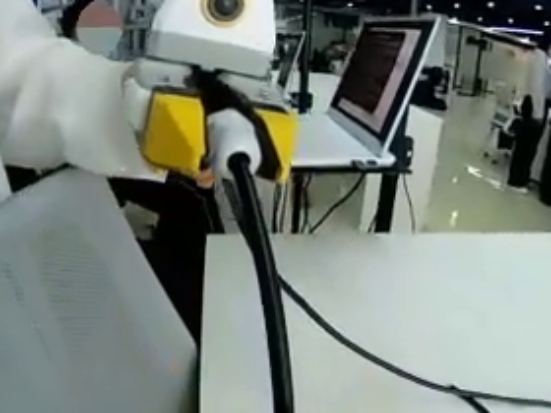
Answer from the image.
range to point x=498, y=2: 480.5 cm
range to point x=30, y=73: 29.3 cm
range to point x=380, y=388: 39.0 cm
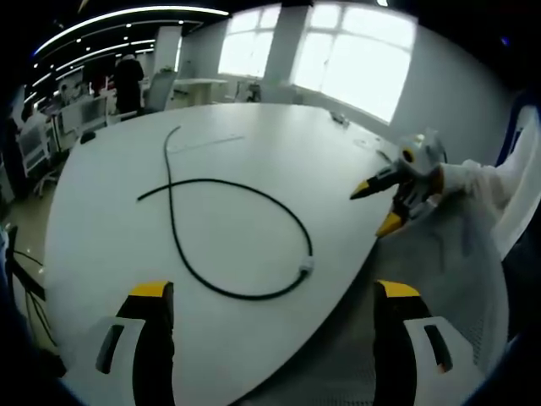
range to point x=251, y=277: 25.4 cm
range to point x=358, y=76: 171.2 cm
range to point x=150, y=94: 96.8 cm
